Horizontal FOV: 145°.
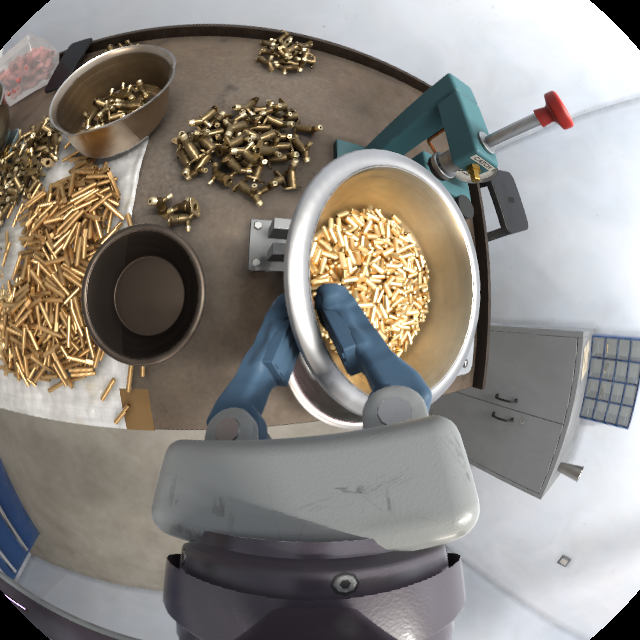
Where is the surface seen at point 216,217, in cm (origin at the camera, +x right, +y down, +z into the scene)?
(-13.7, -13.5, 29.5)

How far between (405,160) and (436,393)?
0.459 ft

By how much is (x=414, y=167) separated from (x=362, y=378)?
0.417 ft

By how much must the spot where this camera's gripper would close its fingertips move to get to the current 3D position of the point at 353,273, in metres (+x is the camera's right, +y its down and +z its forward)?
(0.023, -0.020, 0.021)

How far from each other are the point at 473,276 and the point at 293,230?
0.137 m

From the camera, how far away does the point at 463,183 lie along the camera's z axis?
35.8 centimetres

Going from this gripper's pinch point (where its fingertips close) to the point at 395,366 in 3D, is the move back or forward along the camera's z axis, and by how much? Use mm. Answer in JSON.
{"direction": "back", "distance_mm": 47}

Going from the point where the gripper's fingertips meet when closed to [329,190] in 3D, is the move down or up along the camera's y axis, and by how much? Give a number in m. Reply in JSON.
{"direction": "up", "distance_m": 0.048}

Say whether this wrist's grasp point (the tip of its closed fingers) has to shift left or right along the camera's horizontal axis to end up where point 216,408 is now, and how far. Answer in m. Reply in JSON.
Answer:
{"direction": "left", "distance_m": 0.033}

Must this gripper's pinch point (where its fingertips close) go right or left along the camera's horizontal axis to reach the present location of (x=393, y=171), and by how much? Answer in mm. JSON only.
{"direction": "right", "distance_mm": 45}

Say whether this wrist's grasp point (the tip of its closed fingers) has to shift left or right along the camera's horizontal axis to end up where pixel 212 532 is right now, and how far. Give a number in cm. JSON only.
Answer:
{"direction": "left", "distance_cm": 1.7}

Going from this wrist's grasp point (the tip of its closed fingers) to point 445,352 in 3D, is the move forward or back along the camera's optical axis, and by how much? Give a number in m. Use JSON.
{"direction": "forward", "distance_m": 0.036}

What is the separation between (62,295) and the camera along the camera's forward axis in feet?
0.648

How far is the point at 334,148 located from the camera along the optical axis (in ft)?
1.124

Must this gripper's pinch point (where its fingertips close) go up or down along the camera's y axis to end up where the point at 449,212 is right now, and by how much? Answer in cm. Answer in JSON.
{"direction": "up", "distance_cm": 6.5}

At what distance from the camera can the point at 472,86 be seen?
2.343 feet

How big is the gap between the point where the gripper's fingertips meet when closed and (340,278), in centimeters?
3.4

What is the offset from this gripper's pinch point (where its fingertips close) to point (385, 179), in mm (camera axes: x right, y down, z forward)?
(41, -74, 5)

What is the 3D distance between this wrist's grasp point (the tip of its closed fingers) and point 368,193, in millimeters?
78

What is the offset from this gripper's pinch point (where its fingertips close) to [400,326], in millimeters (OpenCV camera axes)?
(54, 11, 31)
